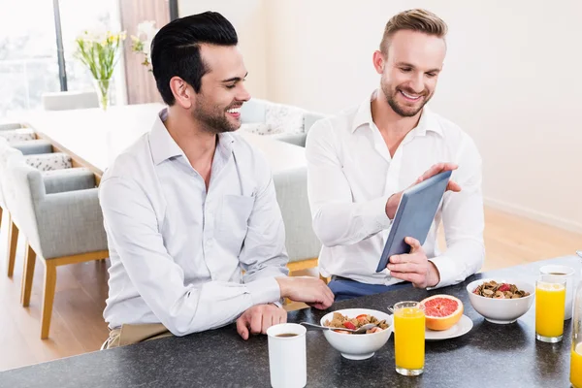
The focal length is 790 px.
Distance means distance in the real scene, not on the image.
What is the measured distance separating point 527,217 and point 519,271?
3549mm

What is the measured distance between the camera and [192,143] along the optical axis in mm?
1986

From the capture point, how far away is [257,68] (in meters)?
8.78

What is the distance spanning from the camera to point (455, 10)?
5.71 m

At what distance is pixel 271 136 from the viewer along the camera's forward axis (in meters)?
4.94

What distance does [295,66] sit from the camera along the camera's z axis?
8.23 metres

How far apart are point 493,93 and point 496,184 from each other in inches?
25.7

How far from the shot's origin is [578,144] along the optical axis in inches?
193

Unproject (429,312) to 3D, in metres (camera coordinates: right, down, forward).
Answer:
(0.29, 0.25, 1.65)

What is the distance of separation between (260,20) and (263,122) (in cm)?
304

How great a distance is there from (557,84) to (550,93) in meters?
0.08

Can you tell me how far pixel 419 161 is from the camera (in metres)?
2.24

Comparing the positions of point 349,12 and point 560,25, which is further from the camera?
point 349,12

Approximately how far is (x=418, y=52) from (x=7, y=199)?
267 centimetres

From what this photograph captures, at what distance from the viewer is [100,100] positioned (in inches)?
212

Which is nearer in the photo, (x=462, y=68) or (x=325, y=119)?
(x=325, y=119)

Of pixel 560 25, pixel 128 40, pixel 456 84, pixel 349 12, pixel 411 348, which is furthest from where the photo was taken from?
pixel 128 40

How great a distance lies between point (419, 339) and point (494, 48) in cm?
435

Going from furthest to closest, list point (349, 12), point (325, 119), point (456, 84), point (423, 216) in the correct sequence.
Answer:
point (349, 12) > point (456, 84) > point (325, 119) > point (423, 216)

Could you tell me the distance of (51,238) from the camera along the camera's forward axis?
11.4 ft

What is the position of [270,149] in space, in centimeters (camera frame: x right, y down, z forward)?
(-12, -24, 434)

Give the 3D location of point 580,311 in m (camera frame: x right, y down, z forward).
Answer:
(0.52, 0.21, 1.40)

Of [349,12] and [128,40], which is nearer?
[349,12]
